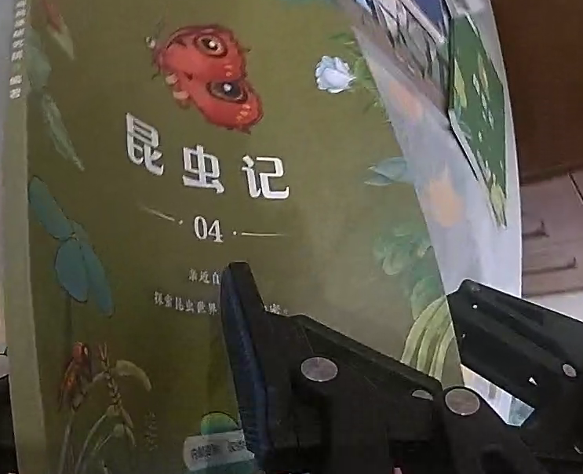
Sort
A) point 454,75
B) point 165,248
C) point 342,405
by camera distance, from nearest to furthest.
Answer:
1. point 342,405
2. point 165,248
3. point 454,75

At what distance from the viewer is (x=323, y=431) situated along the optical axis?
7.4cm

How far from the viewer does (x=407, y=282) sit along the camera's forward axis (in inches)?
6.28

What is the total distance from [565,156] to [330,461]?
2.138ft

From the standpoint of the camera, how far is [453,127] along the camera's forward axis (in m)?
0.386

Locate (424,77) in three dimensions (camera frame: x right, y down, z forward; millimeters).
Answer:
(108, -116, 350)

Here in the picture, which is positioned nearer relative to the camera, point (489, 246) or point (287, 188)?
point (287, 188)

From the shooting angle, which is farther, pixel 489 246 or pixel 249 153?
pixel 489 246

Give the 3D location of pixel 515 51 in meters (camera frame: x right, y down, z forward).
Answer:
(0.372, -0.264, 0.666)

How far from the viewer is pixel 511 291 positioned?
0.491 m

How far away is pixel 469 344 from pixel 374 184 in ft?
0.230

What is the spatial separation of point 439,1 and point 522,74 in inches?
13.09

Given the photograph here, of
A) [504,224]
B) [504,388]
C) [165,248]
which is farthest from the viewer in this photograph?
[504,224]

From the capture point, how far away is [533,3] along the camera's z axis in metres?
0.654

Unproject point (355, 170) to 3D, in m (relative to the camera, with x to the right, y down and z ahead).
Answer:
(0.024, -0.024, 0.178)

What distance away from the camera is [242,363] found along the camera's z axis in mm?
93

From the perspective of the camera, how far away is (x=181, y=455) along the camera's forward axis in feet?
0.362

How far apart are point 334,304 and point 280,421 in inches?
3.16

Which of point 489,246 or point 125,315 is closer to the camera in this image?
point 125,315

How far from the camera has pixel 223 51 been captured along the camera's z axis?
0.174 metres

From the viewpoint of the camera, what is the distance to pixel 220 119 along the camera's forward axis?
6.35 inches

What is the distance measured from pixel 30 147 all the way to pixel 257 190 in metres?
0.088

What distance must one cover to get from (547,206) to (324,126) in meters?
0.657
